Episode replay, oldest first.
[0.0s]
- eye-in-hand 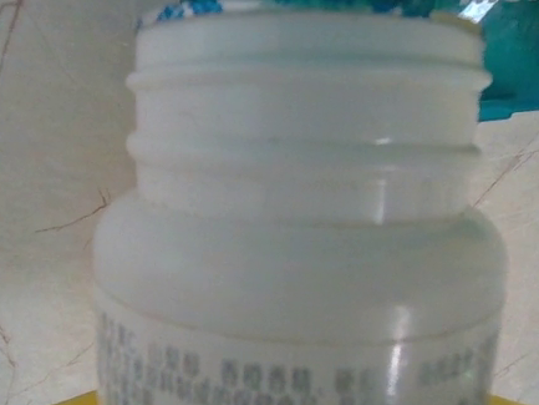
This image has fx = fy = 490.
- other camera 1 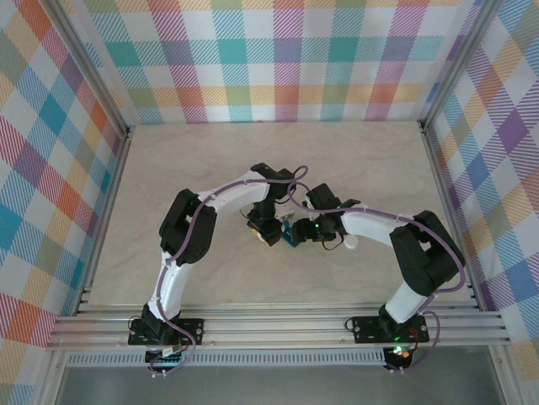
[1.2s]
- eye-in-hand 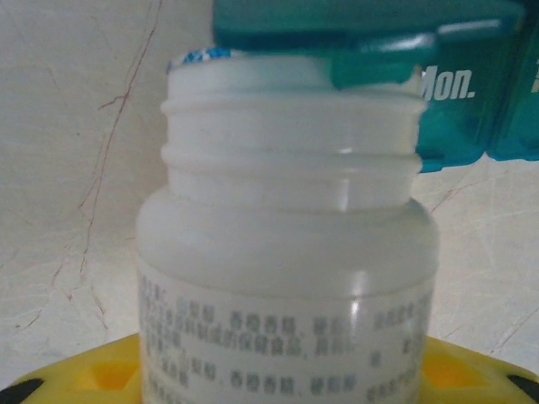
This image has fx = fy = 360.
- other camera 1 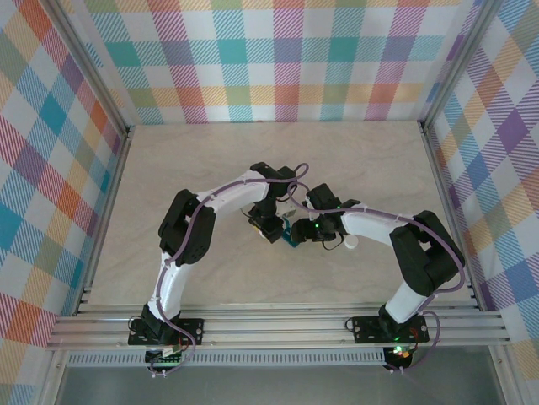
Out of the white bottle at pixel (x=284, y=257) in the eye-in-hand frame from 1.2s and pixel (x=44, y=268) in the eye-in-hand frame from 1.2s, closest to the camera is the white bottle at pixel (x=284, y=257) in the eye-in-hand frame from 1.2s.
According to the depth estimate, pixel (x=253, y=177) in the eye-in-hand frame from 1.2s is 0.047 metres from the camera.
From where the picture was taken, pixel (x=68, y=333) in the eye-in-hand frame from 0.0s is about 0.119 metres away.
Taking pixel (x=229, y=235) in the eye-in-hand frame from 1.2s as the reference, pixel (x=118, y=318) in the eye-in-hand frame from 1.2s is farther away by 0.083 metres.
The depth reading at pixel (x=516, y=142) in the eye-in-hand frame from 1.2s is 0.080 metres.
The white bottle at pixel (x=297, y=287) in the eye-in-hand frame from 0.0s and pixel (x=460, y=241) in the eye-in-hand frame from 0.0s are 0.020 metres apart.
